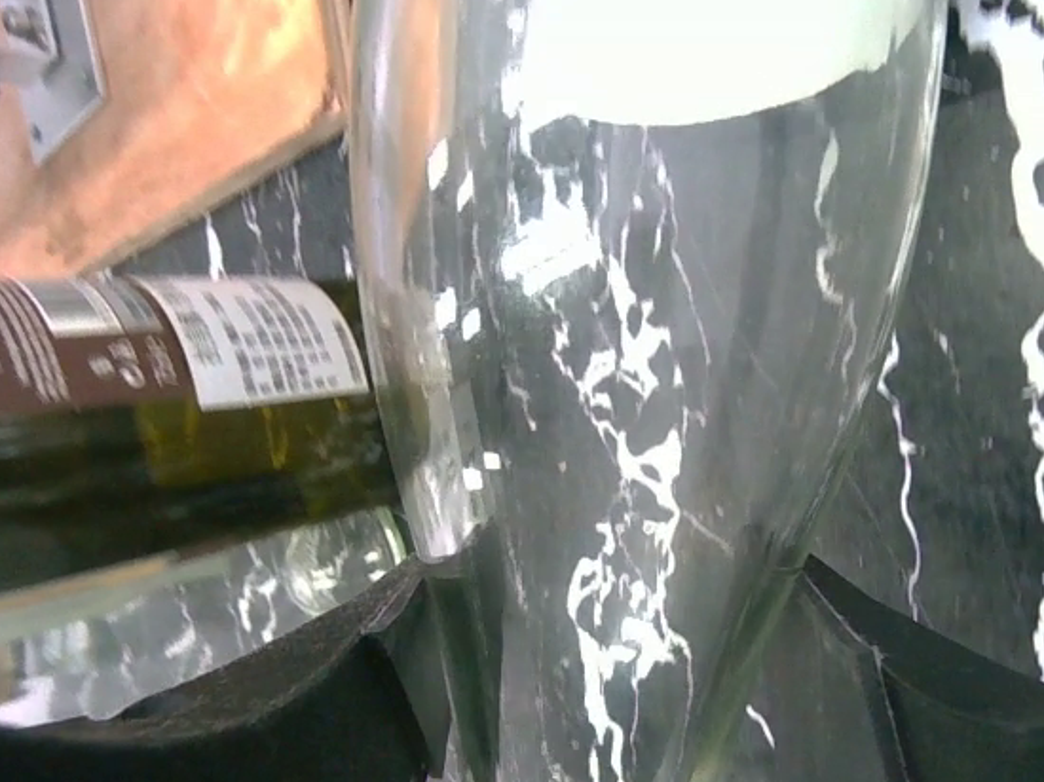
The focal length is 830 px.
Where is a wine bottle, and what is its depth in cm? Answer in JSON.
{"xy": [76, 424], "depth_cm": 17.1}
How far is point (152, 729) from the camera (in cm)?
6.1
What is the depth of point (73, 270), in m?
0.423
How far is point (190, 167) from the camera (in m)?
0.323
